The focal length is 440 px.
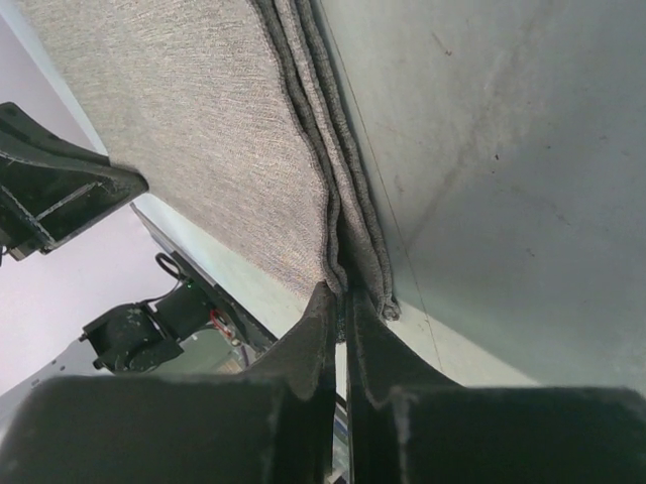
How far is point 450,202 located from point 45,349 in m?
0.915

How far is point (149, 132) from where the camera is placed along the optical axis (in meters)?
0.242

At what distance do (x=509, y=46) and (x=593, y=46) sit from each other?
0.037 feet

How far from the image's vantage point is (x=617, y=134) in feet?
0.180

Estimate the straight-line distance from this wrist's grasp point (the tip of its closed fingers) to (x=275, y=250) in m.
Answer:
0.051

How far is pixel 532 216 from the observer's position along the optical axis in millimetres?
75

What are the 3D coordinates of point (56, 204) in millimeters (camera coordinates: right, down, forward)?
(-189, -27, 318)

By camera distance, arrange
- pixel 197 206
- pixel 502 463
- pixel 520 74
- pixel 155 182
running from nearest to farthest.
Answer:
1. pixel 502 463
2. pixel 520 74
3. pixel 197 206
4. pixel 155 182

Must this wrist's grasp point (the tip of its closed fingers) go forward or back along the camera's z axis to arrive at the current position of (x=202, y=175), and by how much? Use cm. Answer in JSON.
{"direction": "forward", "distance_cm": 6.7}

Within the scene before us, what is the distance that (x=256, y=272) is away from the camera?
302mm

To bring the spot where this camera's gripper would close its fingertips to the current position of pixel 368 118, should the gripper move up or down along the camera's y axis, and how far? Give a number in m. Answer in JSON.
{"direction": "up", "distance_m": 0.044}

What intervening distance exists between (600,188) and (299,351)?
0.197 ft

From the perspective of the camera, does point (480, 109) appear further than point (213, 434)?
Yes

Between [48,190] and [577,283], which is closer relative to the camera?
[577,283]

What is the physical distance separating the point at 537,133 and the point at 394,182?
0.134ft

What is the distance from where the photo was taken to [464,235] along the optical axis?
9.3 centimetres

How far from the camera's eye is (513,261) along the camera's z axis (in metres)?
0.085

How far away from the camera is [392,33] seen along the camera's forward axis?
75mm

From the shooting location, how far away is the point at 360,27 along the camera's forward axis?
0.262 feet

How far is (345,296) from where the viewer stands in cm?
13.0

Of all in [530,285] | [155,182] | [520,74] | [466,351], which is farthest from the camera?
[155,182]

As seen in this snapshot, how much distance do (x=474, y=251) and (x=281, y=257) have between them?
107 mm

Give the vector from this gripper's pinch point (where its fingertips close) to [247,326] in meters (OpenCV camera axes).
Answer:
(-0.093, 0.080, 0.357)

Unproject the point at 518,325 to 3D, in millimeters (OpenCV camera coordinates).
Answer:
(45, 19, 97)

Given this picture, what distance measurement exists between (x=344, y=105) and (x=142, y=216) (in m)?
0.719

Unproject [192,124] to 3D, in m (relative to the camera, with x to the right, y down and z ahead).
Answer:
(-0.053, -0.048, 0.181)
